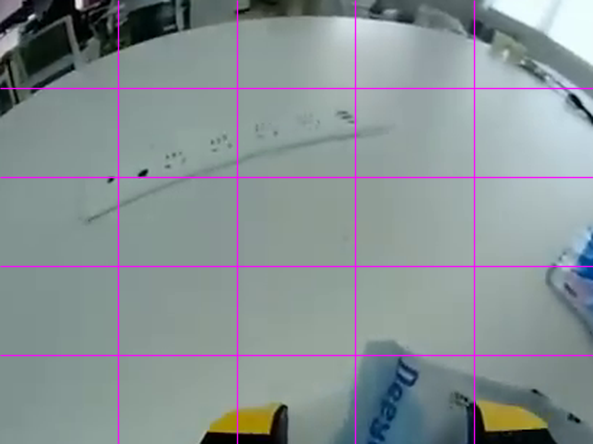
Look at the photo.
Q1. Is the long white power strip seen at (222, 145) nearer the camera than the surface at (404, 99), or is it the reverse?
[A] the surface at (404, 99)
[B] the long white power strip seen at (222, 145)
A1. B

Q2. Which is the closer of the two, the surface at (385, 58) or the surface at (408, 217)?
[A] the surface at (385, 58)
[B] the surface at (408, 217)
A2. B

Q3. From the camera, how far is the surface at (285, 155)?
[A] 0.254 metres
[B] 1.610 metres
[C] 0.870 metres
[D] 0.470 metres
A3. A

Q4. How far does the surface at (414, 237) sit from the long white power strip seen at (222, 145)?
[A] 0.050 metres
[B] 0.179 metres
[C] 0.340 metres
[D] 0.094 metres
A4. B

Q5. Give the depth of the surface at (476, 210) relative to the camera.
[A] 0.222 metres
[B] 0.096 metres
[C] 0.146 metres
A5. A

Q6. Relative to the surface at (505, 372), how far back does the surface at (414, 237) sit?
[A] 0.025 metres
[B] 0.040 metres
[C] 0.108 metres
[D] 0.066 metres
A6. D

